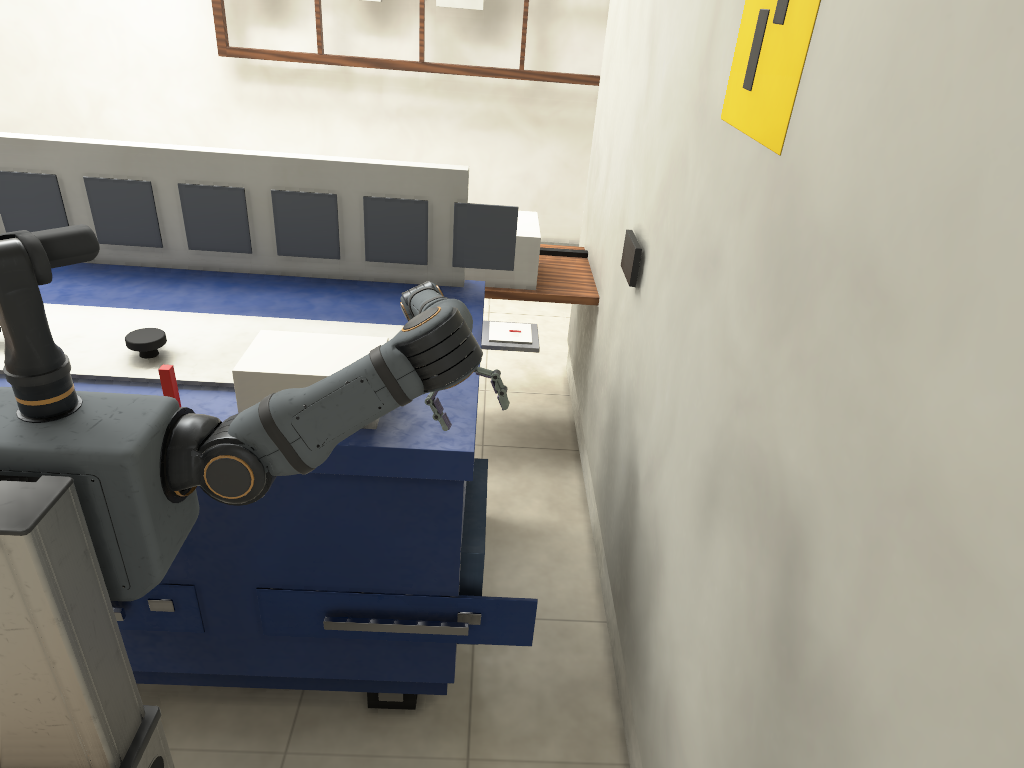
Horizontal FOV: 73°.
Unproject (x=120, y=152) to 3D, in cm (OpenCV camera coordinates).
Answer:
(-116.5, -68.9, 205.3)

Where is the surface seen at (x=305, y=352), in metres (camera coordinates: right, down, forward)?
(-0.462, -0.071, 1.545)

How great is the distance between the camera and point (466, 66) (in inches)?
183.02

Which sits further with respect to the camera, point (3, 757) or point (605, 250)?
point (605, 250)

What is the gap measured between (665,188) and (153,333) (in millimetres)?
1349

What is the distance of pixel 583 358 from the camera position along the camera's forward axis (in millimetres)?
3117

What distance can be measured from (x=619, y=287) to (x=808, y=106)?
1.362 m

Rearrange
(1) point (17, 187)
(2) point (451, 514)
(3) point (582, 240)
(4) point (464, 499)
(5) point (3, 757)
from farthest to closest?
(3) point (582, 240) > (1) point (17, 187) > (4) point (464, 499) > (2) point (451, 514) > (5) point (3, 757)

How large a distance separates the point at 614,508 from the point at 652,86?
4.267 ft

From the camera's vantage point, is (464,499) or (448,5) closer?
(464,499)

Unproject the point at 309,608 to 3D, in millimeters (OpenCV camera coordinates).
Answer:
(-511, 566, 1741)

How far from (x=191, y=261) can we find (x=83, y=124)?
3.745 m

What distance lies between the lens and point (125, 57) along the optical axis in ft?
15.631

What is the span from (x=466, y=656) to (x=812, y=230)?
1.728 m

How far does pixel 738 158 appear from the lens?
1287 mm

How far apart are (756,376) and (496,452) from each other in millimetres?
2098

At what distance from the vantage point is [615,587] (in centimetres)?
215.0

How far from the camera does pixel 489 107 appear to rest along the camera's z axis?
494.9cm

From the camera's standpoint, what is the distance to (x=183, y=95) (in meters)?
4.890

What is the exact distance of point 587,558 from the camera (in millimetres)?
2612

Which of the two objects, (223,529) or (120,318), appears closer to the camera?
(223,529)

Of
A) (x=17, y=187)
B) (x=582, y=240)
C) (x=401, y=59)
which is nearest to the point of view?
(x=17, y=187)

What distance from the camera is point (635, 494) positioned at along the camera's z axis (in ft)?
6.414
